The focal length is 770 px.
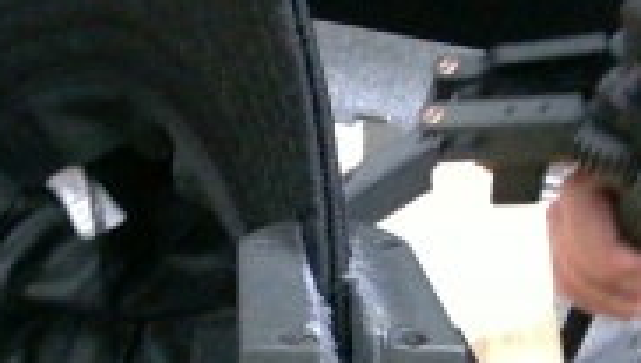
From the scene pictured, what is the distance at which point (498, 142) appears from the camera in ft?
0.808

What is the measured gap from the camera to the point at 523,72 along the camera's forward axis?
25.6 cm

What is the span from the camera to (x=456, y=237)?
1.216 feet

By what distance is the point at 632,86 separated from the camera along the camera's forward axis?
237 millimetres

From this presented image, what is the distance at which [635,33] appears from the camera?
23.1cm

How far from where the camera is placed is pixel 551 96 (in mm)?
250

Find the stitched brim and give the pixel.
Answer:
(86, 26)
